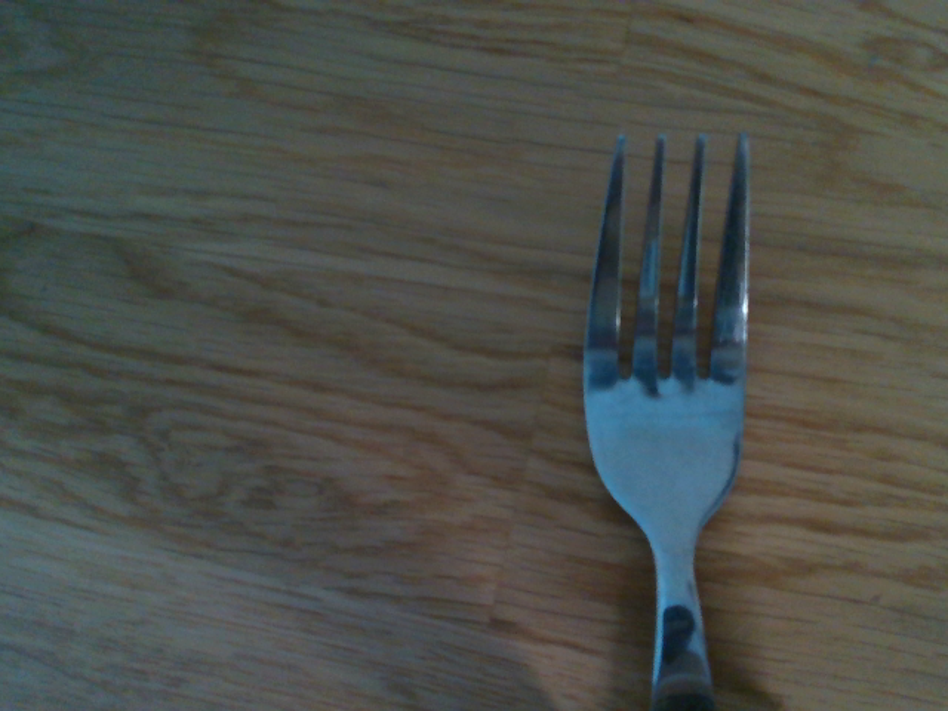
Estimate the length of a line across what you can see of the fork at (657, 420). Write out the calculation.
True size ≈ 2.6 cm
Edges: (586, 418), (743, 424)
Apparent size = √((743 − 586)² + (424 − 418)²) = 157 px
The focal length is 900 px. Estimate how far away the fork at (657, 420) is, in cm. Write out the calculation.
Depth = focal length × true size ÷ apparent size = 900 × 2.6 ÷ 157 = 14.9 cm
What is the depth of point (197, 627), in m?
0.153
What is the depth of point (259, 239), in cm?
16.5
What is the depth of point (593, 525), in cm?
15.4
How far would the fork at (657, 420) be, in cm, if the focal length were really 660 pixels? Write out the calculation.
Depth = focal length × true size ÷ apparent size = 660 × 2.6 ÷ 157 = 10.9 cm
